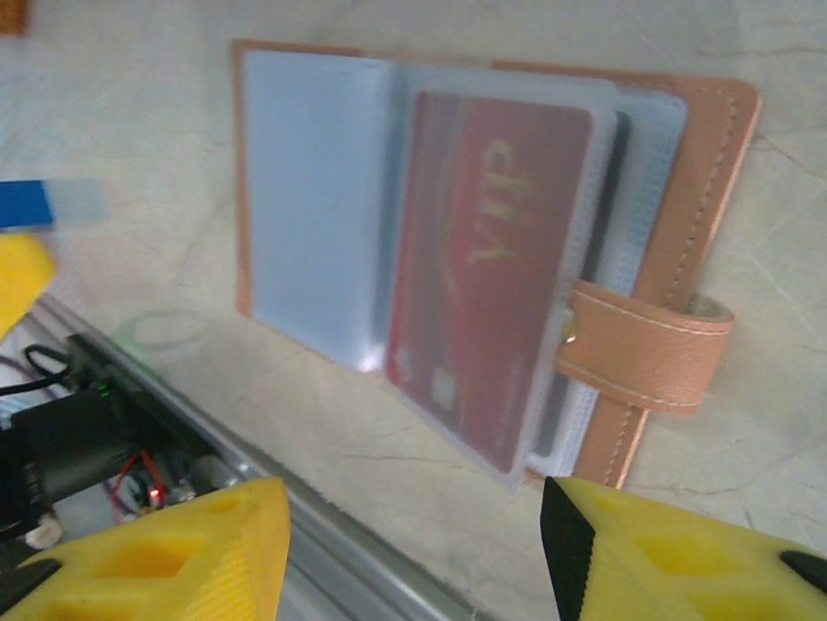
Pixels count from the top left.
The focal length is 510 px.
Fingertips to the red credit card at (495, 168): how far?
0.073 m from the fingertips.
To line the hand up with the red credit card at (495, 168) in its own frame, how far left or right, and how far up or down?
It's 0.018 m right and 0.051 m up.
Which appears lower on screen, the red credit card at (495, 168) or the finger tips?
In the picture, the finger tips appear lower than the red credit card at (495, 168).
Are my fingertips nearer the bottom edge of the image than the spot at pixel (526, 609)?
No.
